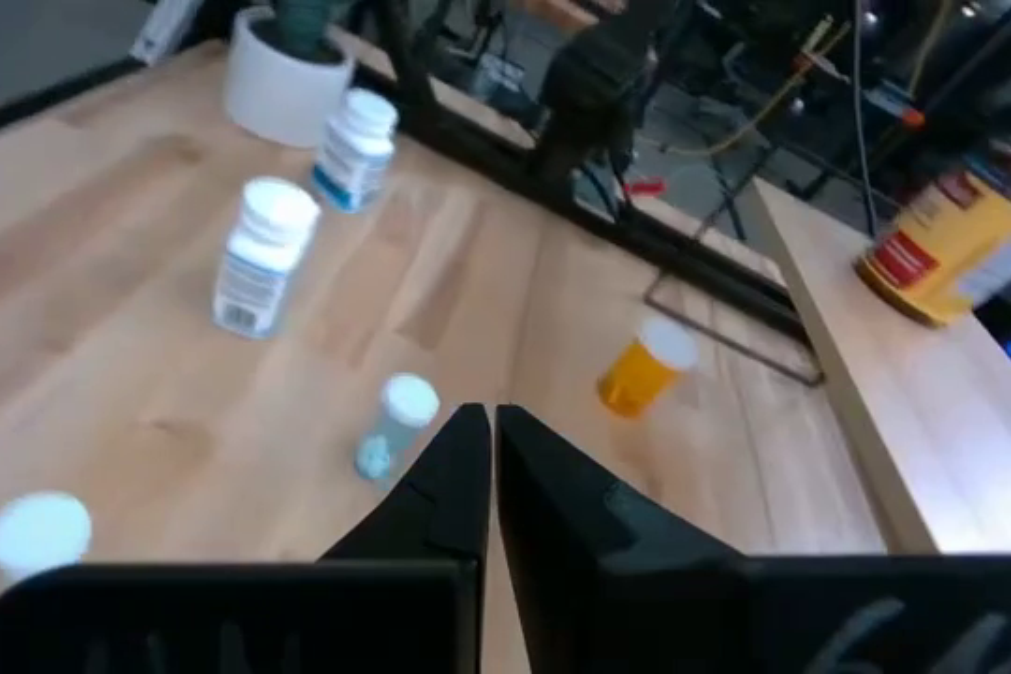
Q1. If the small white bottle @ (281, 208) tows the white cap @ (40, 532) behind it, which way is the pair heading in the image, left or right?
A1. right

Q2. If the frame stays fixed, which way must the picture move to put the white cap @ (40, 532) in the centre, left or right?
A2. right

Q3. Turn the image a quarter turn anticlockwise: which of the white cap @ (40, 532) or the small white-capped bottle @ (409, 401) is then nearer the right-hand edge?
A3. the white cap

